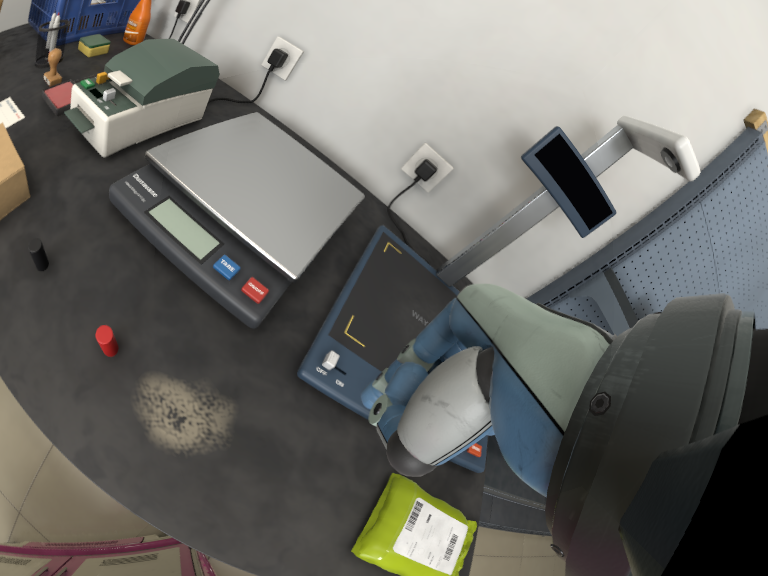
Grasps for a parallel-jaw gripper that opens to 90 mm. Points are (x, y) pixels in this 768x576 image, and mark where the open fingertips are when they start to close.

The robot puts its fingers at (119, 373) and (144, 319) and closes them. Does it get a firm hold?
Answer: No

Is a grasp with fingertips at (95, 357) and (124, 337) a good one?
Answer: Yes

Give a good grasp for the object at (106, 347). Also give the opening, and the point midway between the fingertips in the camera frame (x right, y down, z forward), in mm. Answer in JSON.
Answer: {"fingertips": [[93, 354], [124, 336]], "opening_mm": 39, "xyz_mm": [-263, 55, 190]}

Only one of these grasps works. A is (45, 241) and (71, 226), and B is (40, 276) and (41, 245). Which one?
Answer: B

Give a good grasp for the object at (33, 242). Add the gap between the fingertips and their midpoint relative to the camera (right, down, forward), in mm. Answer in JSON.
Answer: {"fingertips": [[28, 269], [54, 252]], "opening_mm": 40, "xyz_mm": [-369, -29, 156]}

